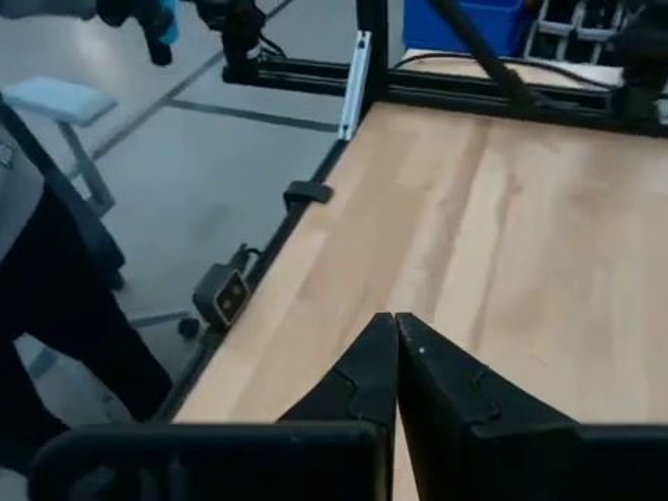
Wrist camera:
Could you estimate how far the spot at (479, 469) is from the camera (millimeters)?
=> 51
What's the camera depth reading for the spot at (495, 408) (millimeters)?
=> 60
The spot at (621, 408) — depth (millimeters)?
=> 358
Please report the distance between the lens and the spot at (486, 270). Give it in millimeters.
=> 468
